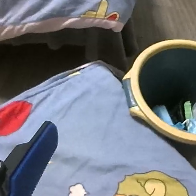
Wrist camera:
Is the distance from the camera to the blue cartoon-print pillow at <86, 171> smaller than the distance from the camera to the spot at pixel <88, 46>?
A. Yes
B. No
A. Yes
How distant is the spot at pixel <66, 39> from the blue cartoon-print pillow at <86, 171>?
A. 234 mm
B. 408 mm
B. 408 mm
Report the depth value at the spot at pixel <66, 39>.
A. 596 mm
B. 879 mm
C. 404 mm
A. 596 mm
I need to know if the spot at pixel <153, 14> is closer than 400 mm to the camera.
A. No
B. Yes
A. No
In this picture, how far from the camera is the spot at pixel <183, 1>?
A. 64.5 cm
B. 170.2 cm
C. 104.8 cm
C. 104.8 cm
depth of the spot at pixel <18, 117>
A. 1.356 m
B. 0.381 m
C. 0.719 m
B. 0.381 m
